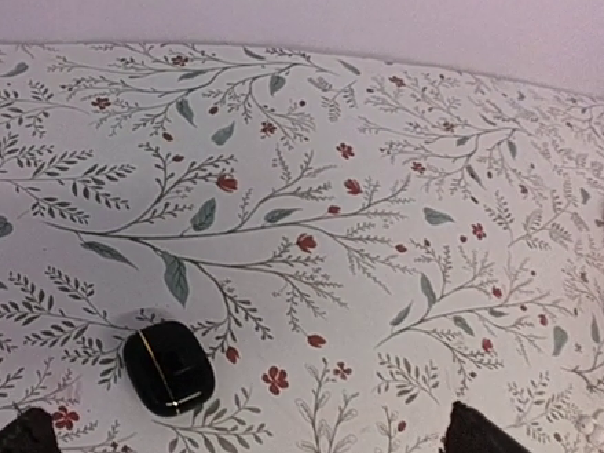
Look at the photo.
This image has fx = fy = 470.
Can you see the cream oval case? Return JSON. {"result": false}
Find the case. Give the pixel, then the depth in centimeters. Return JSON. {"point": [169, 369], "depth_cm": 24.0}
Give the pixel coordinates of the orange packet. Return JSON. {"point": null}
